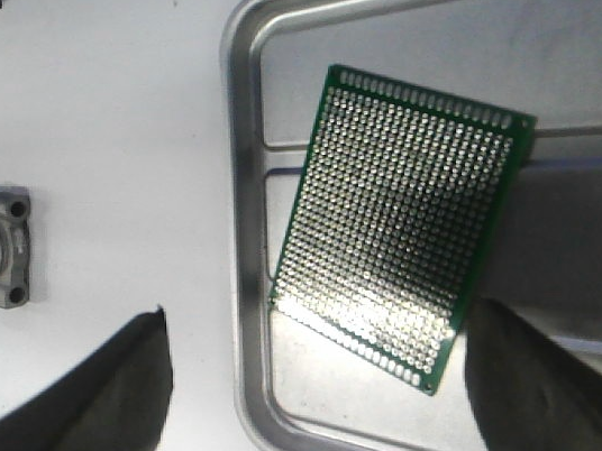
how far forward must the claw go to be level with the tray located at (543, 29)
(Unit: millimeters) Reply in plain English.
The approach-axis offset between the TCP and the tray located at (543, 29) is 42 millimeters.

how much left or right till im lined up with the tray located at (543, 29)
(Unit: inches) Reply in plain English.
The off-center distance of the tray located at (543, 29) from the gripper centerline is 2.2 inches right.

